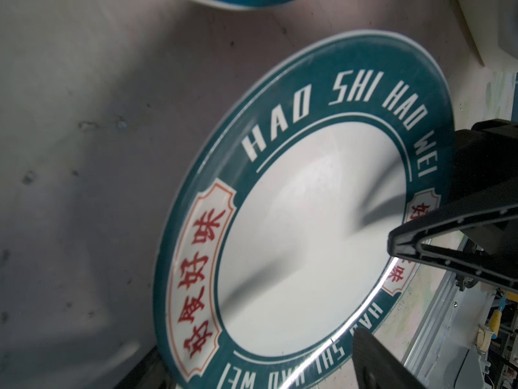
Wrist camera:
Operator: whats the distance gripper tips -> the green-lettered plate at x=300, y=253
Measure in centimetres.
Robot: About 3.8cm straight-line.
